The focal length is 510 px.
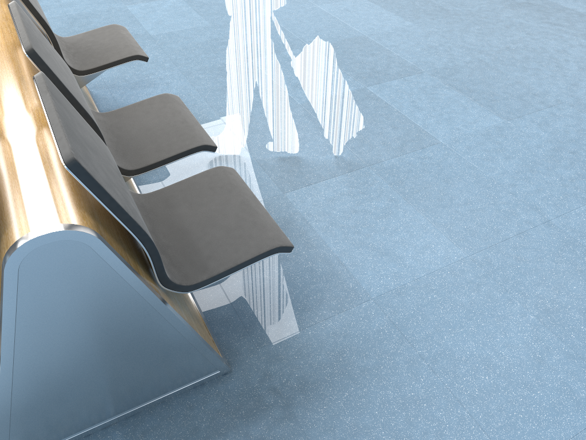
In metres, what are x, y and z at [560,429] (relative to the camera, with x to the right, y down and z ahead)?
(0.83, 0.65, 1.58)

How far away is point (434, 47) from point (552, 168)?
1574 millimetres

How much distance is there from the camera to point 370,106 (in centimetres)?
310

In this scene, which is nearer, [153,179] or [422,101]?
[153,179]

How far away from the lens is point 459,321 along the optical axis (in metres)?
1.89

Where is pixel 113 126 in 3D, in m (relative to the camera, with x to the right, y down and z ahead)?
(-0.77, -0.40, 2.16)

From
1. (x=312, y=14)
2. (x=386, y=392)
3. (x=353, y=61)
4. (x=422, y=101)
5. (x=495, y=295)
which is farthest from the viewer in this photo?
(x=312, y=14)

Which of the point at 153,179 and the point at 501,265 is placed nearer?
the point at 501,265

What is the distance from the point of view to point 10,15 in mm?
2075

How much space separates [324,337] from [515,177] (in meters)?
1.41

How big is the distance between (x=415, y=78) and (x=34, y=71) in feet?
7.94

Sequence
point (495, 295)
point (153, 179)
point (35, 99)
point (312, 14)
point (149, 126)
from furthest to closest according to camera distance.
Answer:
point (312, 14)
point (153, 179)
point (149, 126)
point (495, 295)
point (35, 99)

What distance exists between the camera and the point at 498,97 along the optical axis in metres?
3.21

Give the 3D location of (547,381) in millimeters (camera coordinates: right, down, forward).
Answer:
(855, 540, 1701)

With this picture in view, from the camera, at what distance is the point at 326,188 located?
97.6 inches

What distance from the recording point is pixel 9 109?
4.77ft

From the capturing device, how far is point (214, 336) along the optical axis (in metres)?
1.81

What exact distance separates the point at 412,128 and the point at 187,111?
4.39 ft

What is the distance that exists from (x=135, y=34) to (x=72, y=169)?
318cm

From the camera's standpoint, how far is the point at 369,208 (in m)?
2.37

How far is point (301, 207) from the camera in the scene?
2.37m

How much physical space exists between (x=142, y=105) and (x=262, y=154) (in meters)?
0.68

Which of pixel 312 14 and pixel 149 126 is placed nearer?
pixel 149 126
